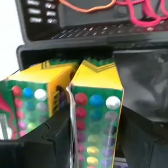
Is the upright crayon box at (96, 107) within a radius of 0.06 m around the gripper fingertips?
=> Yes
